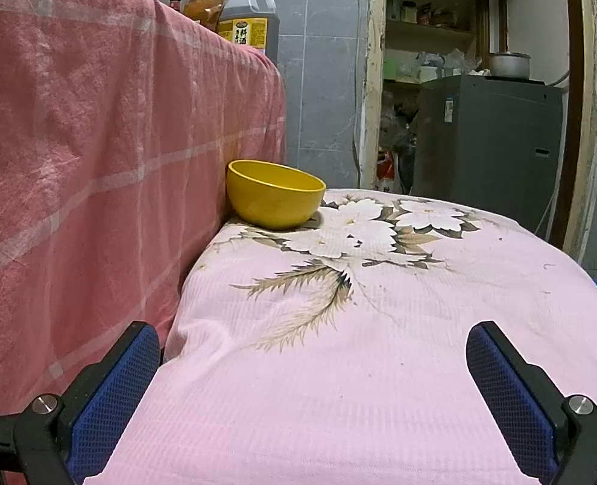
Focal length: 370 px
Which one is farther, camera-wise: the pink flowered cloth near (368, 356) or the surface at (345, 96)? The surface at (345, 96), I'd say.
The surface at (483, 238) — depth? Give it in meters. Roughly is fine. About 0.45 m from the camera.
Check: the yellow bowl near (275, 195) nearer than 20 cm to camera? no
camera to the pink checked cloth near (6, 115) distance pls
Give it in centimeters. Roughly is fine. About 12 cm.
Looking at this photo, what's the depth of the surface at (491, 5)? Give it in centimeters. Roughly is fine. Looks like 167 cm.
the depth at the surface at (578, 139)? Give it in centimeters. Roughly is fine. I'd say 89 cm.
